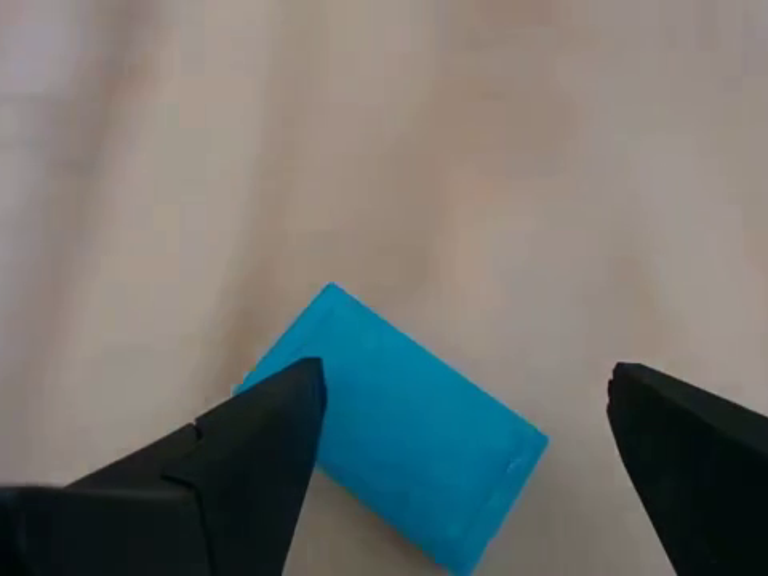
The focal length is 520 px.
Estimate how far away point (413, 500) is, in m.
0.100
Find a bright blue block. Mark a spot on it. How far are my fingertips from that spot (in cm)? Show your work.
Where the fingertips would meet: at (463, 377), depth ≈ 10.9 cm
Bright blue block: at (429, 448), depth ≈ 10.2 cm
Ahead = object depth - fingertip depth = 10.2 - 10.9 = -0.7 cm
Right of the fingertips ≈ -0.7 cm
Down from the fingertips ≈ 1.3 cm
Total distance = √(ahead² + right² + down²) = √((-0.7)² + (-0.7)² + 1.3²) = 1.6 cm
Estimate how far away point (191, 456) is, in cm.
6.4
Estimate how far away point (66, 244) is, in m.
0.116
